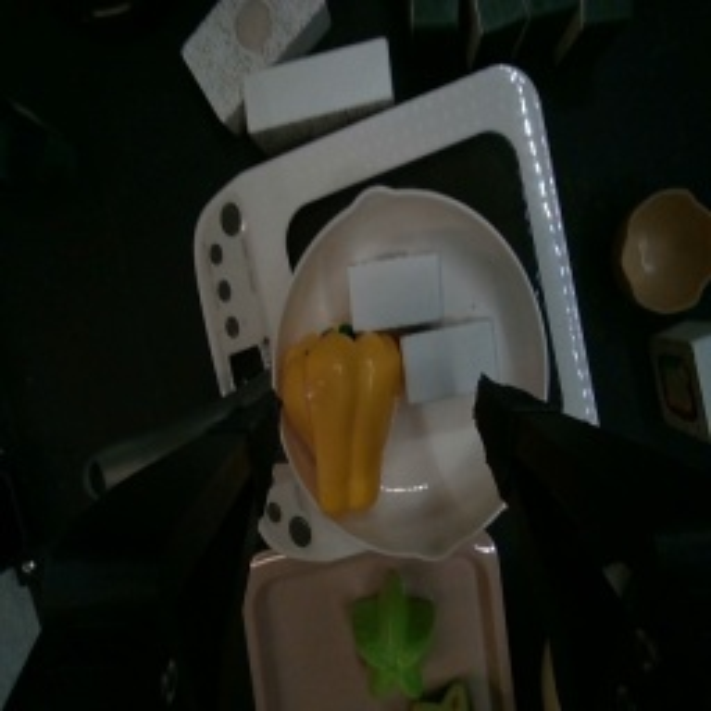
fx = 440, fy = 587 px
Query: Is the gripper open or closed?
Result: The gripper is open.
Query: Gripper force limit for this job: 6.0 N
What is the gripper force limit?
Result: The gripper force limit is 6.0 N.
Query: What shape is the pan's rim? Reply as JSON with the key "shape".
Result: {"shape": "round"}
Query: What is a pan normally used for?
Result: Cooking food
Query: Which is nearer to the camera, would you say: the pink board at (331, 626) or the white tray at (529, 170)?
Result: That's the white tray.
